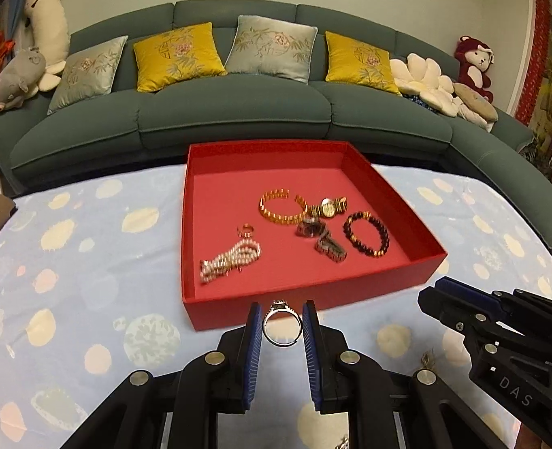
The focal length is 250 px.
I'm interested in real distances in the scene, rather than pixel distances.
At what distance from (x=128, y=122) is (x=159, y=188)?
62.0 cm

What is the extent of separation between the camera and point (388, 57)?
1169 mm

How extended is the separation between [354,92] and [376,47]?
0.561 metres

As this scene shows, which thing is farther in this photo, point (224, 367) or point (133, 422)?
point (224, 367)

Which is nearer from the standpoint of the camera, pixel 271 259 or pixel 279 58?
pixel 271 259

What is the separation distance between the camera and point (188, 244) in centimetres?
21.7

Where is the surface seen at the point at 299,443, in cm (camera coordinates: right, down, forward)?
(1.4, 14.7, 12.2)

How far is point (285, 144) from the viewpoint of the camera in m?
0.350

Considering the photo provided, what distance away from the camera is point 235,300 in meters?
0.160

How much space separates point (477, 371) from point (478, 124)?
188.4cm

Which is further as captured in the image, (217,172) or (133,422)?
(217,172)

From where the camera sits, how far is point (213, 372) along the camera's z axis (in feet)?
0.213

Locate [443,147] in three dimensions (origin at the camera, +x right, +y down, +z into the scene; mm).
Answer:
(818, -403, 1003)

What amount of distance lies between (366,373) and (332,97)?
104.0cm

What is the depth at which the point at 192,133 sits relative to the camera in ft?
2.607

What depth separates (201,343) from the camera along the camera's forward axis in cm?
17.5

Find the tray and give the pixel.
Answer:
(303,296)

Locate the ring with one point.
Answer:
(282, 327)

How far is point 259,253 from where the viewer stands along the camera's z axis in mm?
242
